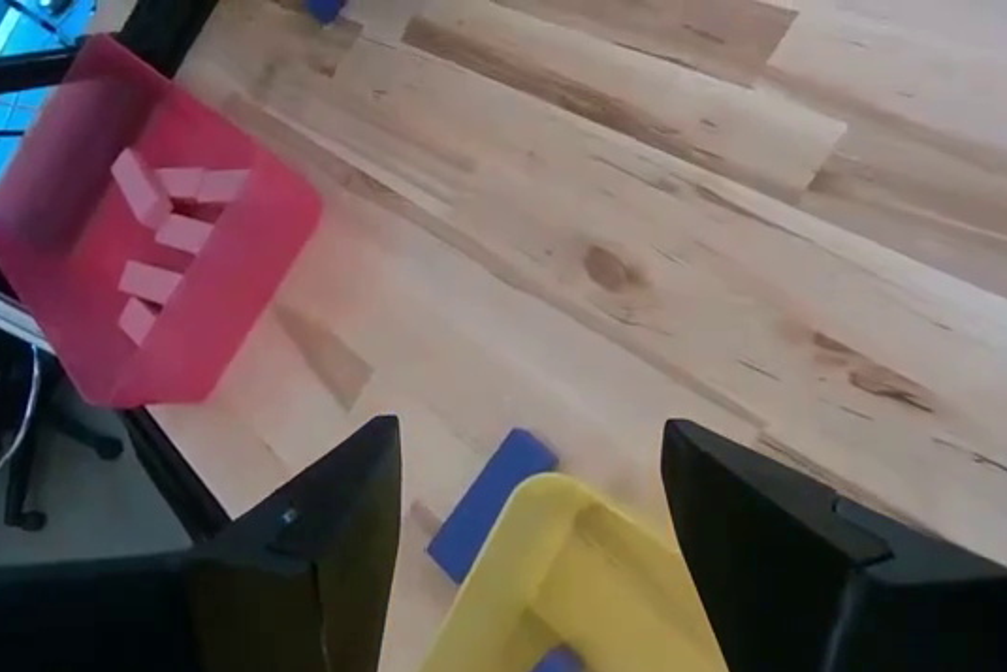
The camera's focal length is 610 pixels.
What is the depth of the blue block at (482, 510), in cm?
29.9
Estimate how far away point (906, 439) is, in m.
0.24
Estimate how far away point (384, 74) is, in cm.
40.9
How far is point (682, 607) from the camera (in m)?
0.26
